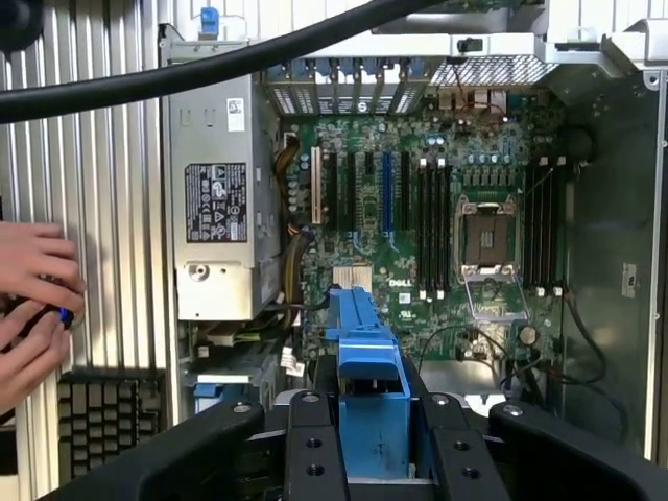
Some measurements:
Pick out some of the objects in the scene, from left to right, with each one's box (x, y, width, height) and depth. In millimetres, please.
- black keyboard: [57, 373, 109, 110]; 488 mm
- gray power supply: [165, 42, 115, 278]; 333 mm
- green motherboard: [283, 93, 282, 267]; 476 mm

